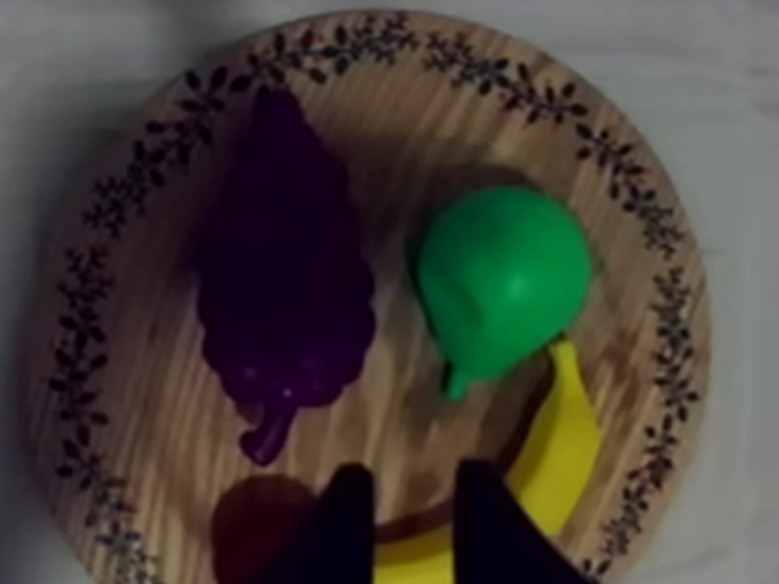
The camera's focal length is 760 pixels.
The grapes: how wide?
a. 2.4 cm
b. 3.7 cm
c. 5.9 cm
c
How far is the grapes from where the picture was taken?
a. 24.8 cm
b. 43.4 cm
a
So how long's the grapes?
a. 2.5 cm
b. 11.2 cm
c. 4.1 cm
d. 6.8 cm
b
Which sits further from the lens, the pear or the banana?
a. the pear
b. the banana
b
Next, the distance between the grapes near [287, 273] and the banana near [548, 460].
a. 13.9 cm
b. 7.9 cm
a
